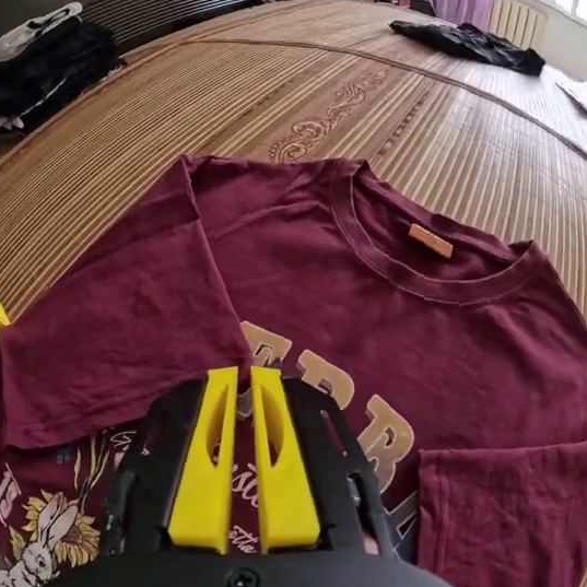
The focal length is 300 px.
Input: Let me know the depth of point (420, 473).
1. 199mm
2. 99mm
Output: 1.
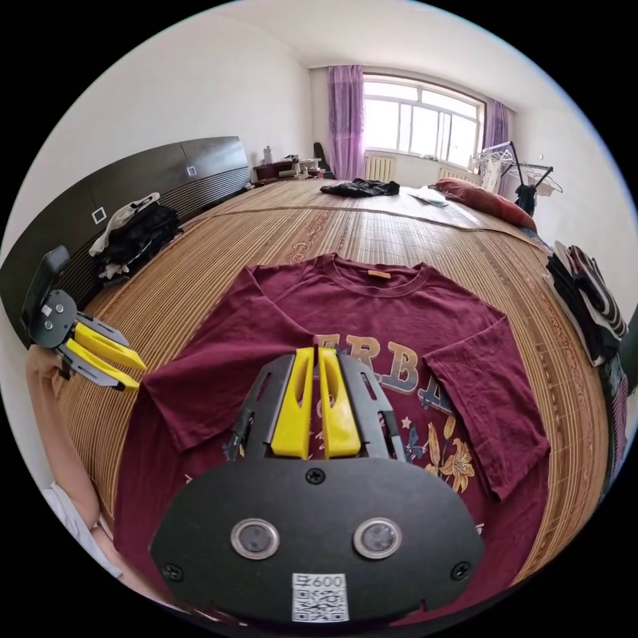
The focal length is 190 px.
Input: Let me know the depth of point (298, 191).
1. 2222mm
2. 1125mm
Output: 2.
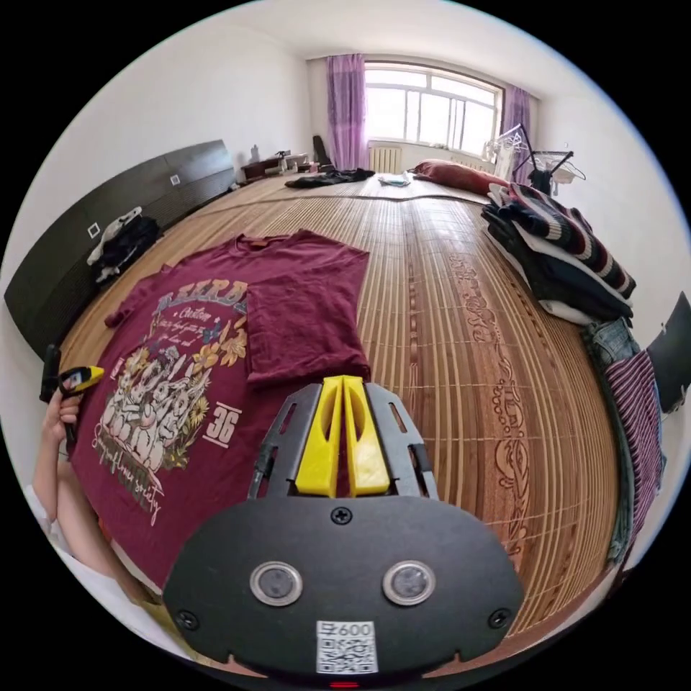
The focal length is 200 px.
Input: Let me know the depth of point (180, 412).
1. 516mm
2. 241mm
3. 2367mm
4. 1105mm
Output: 2.
